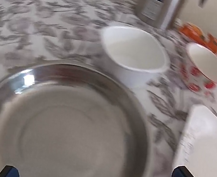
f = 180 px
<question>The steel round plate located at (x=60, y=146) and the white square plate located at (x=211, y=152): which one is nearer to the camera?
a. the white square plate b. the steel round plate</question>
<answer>b.</answer>
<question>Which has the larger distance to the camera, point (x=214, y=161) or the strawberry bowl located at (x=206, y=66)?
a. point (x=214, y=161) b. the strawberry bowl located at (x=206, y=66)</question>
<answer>b.</answer>
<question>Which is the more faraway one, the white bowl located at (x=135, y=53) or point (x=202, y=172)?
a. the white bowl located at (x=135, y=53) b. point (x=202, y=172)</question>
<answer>a.</answer>
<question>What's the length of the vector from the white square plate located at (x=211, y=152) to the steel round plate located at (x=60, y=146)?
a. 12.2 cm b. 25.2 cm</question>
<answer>b.</answer>
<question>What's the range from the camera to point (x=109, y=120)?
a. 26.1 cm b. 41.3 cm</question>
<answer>a.</answer>
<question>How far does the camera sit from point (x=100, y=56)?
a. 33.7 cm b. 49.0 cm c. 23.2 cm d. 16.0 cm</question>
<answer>a.</answer>
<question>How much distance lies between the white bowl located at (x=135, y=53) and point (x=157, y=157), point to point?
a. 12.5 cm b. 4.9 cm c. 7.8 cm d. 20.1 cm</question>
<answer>d.</answer>
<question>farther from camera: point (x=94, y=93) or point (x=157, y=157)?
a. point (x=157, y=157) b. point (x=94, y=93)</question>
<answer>b.</answer>
